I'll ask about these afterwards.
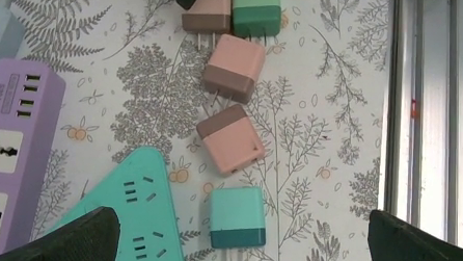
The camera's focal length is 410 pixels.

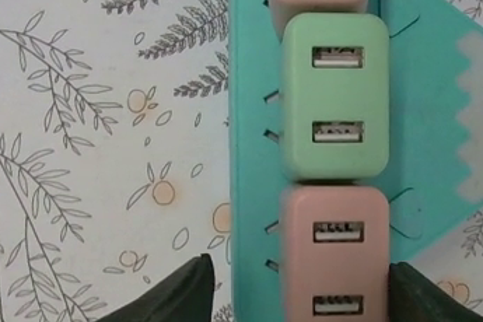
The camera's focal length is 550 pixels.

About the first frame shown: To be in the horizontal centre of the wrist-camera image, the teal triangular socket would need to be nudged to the right.
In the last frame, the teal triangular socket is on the right.
